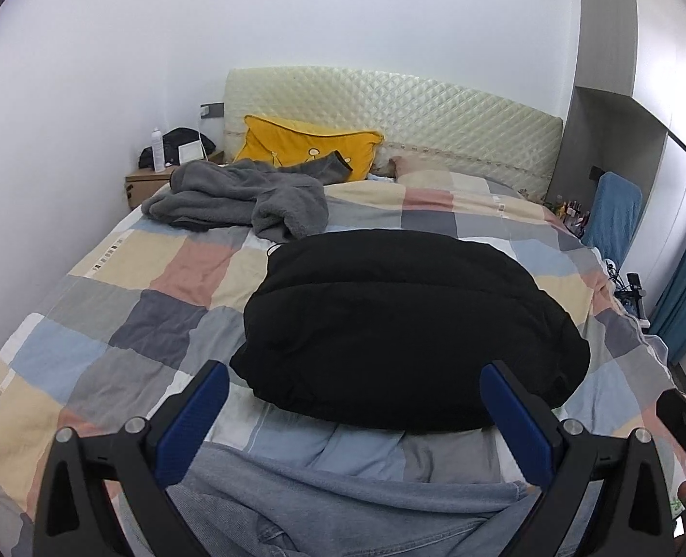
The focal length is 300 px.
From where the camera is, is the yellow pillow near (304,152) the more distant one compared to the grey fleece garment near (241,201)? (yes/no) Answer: Yes
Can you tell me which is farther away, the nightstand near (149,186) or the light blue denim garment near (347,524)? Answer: nightstand
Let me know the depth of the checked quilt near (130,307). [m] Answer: 0.495
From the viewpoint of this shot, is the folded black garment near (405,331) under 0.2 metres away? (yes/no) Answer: No
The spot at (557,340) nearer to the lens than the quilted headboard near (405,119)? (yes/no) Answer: Yes
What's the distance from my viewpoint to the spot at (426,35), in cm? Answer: 101.3
